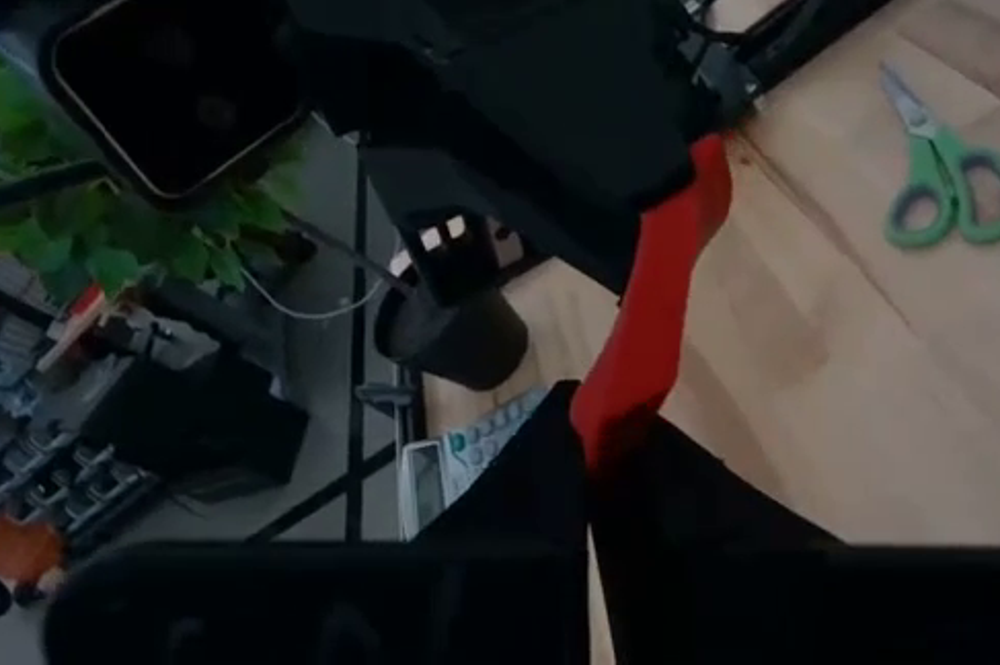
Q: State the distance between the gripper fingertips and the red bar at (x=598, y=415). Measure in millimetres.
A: 25 millimetres.
